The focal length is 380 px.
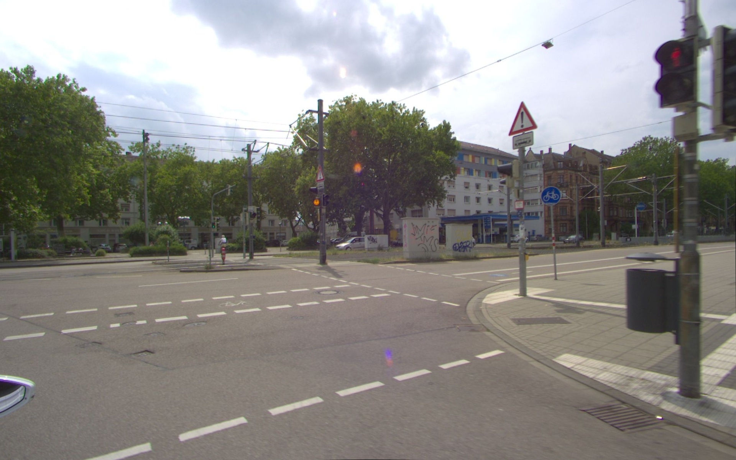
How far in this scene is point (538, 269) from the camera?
1602 cm

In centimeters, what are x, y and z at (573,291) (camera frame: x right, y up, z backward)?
(531, -134, -975)

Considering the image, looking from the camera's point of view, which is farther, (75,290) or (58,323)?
(75,290)

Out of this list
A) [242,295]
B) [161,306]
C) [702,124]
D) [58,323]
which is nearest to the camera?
[702,124]

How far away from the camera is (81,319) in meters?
6.85

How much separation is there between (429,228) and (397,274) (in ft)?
20.1

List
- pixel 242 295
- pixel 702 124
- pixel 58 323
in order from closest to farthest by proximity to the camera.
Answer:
pixel 702 124 → pixel 58 323 → pixel 242 295

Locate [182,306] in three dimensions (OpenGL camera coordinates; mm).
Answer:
(-4044, -1448, -8167)

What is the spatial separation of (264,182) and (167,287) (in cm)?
6912

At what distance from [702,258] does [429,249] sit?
16.3 m

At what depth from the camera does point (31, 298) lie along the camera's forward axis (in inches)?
368

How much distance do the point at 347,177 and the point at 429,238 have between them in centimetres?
2962

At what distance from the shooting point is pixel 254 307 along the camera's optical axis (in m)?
8.09

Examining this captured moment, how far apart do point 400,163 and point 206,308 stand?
5277cm

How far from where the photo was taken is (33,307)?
26.6 ft

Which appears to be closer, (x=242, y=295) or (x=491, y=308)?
(x=491, y=308)

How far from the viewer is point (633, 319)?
6501mm

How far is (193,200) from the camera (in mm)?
60621

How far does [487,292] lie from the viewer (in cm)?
1002

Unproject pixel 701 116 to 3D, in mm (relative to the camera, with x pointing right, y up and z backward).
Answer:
(3021, 1052, -3412)

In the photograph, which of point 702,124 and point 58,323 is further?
point 58,323

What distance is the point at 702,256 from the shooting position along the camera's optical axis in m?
3.46

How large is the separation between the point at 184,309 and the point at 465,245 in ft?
53.4
